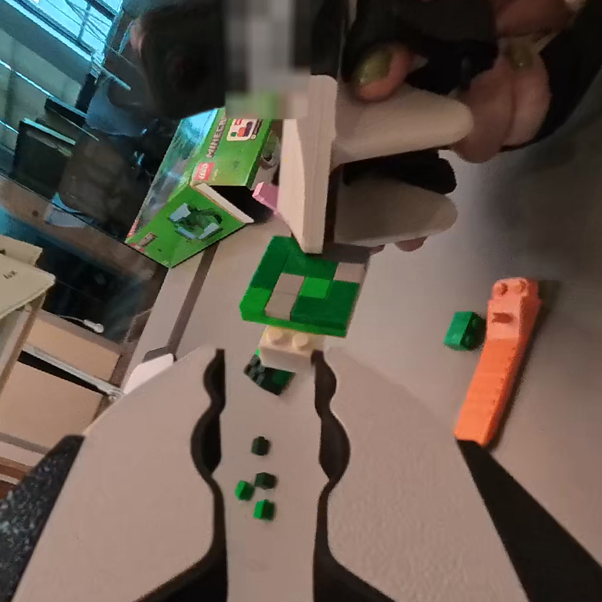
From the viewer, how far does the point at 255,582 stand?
25.1 cm

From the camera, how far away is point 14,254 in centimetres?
55.3

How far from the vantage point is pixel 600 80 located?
246mm

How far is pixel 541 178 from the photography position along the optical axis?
245 mm

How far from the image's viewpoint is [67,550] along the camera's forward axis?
0.210 ft

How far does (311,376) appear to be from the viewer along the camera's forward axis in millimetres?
314

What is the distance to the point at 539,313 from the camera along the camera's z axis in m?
0.206
